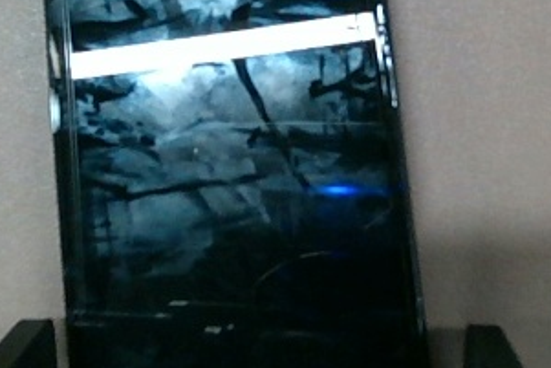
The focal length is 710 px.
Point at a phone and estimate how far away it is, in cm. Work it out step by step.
Location: (227, 140)
Edges: (57, 187), (402, 162)
Size in pixels = sqrt((402 - 57)^2 + (187 - 162)^2) = 346 px
Actual size: about 7.1 cm
Depth = focal length * actual size / size in pixels = 710 * 7.1 / 346 = 14.6 cm
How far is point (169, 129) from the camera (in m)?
0.145
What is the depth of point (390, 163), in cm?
14.1
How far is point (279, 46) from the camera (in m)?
0.145
